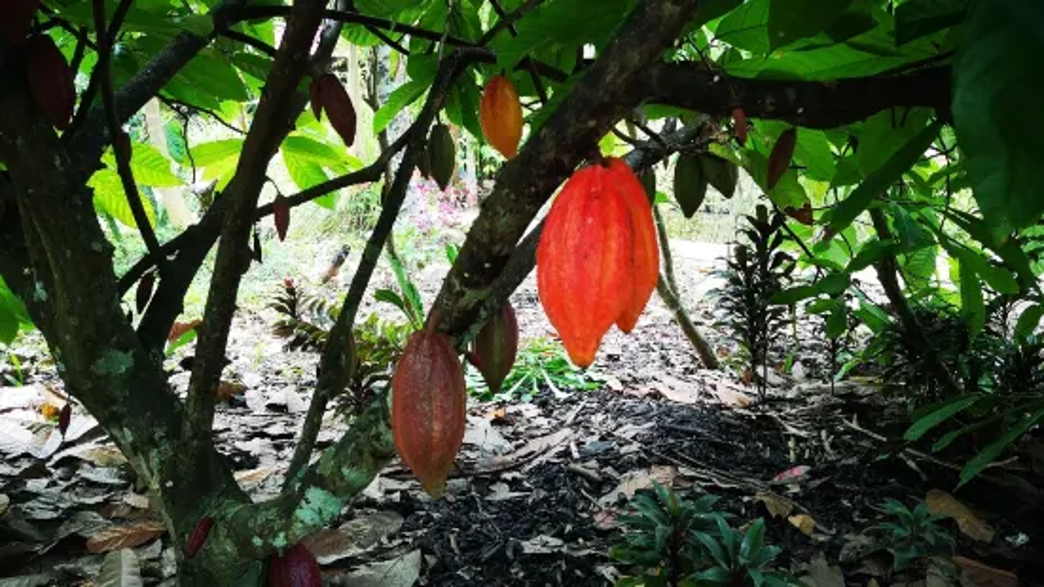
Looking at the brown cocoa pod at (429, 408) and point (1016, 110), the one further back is the brown cocoa pod at (429, 408).
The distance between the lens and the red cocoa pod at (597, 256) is 87 centimetres.
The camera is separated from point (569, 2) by 108 centimetres.
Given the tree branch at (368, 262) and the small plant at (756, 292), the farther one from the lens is the small plant.
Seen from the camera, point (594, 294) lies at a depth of 88 centimetres.
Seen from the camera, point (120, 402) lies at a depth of 143 centimetres.
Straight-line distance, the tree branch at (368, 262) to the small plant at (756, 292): 170 centimetres.
